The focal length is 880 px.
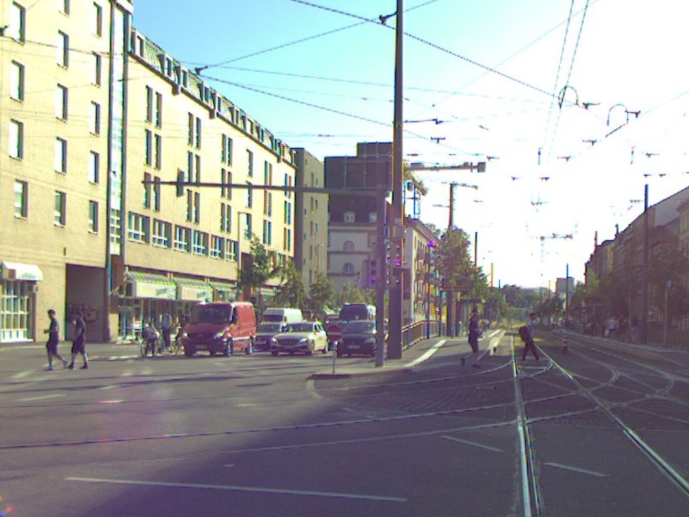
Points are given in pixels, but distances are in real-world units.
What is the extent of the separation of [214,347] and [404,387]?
66.3 ft

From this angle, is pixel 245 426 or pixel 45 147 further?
pixel 45 147

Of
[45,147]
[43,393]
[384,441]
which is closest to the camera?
[384,441]

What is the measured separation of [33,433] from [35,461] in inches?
78.7

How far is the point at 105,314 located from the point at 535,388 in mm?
38844

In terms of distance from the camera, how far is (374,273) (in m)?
27.6

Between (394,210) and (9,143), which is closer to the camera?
(394,210)

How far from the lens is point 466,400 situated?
51.0 ft

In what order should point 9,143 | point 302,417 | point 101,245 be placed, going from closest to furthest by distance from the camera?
point 302,417 → point 9,143 → point 101,245

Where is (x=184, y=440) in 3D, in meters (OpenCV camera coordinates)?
(-1.88, 2.03, 10.06)

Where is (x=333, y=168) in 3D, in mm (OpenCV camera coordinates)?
(-373, -2754, 28477)

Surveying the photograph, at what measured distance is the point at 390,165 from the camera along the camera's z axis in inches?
1302

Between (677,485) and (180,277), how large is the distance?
2308 inches

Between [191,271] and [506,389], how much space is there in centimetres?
5365

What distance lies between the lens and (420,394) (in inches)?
626

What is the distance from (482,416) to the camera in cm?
1321

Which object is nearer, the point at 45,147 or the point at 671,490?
the point at 671,490

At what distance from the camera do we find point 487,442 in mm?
10533

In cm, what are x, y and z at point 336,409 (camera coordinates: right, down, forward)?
(-14, 227, 1366)

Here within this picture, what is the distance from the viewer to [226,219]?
75.8 metres

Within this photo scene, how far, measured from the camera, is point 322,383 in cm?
1838

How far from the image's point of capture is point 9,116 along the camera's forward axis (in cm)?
4295

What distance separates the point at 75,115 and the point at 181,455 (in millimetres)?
43753
